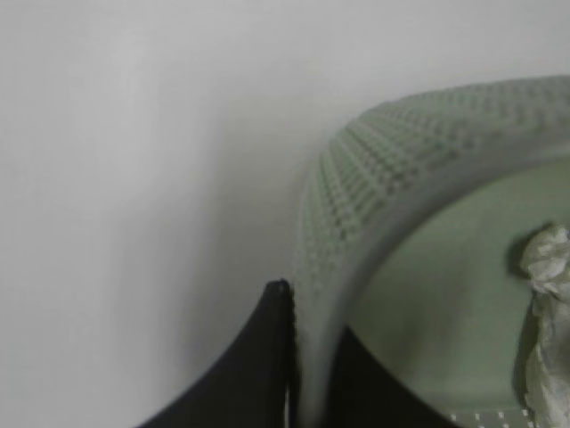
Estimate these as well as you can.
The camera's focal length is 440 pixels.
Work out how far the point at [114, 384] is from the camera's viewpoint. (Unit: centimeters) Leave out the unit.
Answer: 23.3
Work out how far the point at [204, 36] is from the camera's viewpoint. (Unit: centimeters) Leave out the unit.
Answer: 20.8
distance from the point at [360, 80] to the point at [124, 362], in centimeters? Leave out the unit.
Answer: 19.1
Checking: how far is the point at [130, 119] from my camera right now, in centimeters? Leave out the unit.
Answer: 20.9
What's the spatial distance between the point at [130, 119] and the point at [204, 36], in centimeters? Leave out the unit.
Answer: 5.3
